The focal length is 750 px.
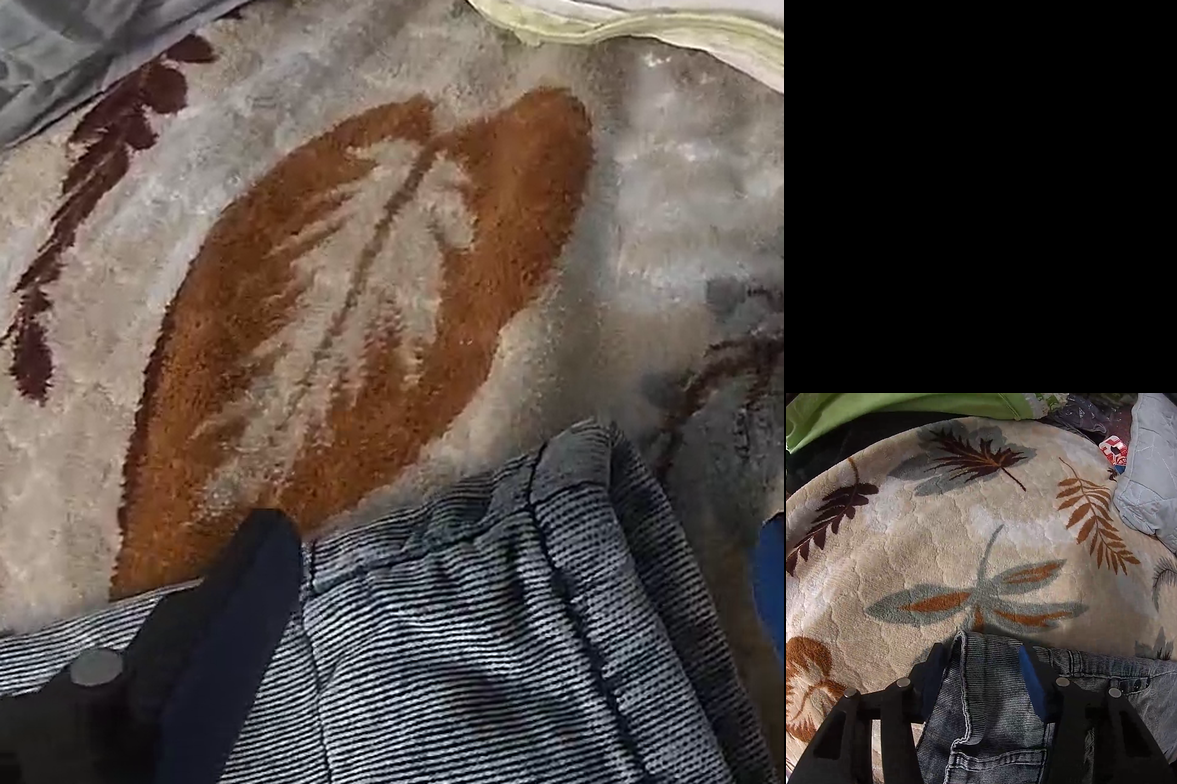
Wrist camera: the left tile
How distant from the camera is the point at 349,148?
213 millimetres

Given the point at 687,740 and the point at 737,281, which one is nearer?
the point at 687,740

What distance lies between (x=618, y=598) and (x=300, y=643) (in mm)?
63

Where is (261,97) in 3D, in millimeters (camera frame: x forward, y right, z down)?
(234, -46, -96)

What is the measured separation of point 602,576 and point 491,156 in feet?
0.395

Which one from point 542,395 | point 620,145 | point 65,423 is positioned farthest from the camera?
point 65,423

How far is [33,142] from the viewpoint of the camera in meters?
0.269

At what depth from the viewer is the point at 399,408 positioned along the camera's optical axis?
173 mm

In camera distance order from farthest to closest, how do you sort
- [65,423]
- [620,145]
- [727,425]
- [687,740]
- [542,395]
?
1. [65,423]
2. [620,145]
3. [542,395]
4. [727,425]
5. [687,740]

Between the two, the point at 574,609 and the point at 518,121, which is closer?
the point at 574,609

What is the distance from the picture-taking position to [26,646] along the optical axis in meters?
0.172

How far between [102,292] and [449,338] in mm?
117

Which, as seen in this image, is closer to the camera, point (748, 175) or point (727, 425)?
point (727, 425)

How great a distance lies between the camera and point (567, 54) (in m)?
0.195

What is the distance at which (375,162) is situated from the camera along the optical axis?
208 mm

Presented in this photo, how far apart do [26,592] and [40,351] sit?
77 millimetres

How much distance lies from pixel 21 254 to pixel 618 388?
215 millimetres

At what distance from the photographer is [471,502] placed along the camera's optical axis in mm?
138

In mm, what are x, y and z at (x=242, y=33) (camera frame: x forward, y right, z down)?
(250, -59, -129)

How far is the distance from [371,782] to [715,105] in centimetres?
17.3

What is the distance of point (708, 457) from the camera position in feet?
0.436

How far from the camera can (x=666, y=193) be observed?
16.5 cm

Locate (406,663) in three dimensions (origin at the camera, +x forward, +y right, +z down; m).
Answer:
(0.125, 0.001, 0.048)
